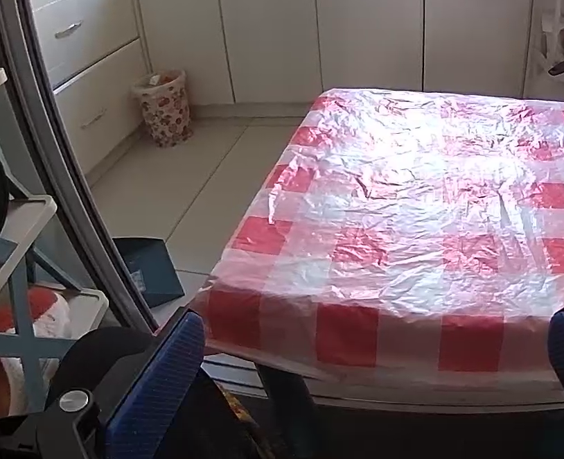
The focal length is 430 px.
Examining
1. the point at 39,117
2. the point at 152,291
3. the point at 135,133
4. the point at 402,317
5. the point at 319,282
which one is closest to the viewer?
the point at 402,317

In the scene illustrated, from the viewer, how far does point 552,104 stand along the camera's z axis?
0.62 meters

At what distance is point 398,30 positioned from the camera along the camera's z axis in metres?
1.28

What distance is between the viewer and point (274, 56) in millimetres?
1488

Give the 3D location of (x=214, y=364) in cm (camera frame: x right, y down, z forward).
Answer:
(-14.8, 27.9, 85.4)

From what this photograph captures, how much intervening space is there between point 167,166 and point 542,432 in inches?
55.34

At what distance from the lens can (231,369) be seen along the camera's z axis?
2.761ft

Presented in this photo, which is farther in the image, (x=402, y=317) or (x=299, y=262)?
(x=299, y=262)

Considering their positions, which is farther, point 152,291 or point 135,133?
point 135,133

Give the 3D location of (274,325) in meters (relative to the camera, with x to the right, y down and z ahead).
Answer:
(-0.009, 0.089, 0.393)

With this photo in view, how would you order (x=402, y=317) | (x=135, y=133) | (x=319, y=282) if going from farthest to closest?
1. (x=135, y=133)
2. (x=319, y=282)
3. (x=402, y=317)

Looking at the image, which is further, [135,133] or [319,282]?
[135,133]

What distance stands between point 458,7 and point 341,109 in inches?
33.00

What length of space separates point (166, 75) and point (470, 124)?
1.34 m

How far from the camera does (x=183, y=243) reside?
3.860ft

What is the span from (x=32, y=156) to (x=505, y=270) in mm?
630

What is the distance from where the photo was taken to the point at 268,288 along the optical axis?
40.4cm

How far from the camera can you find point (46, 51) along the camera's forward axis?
3.652ft

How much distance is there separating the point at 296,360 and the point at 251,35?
136.0 centimetres

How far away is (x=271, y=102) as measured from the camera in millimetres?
1620

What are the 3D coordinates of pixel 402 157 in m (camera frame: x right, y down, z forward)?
(0.161, -0.098, 0.552)

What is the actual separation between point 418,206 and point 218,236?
2.571 ft

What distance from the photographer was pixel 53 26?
1111mm
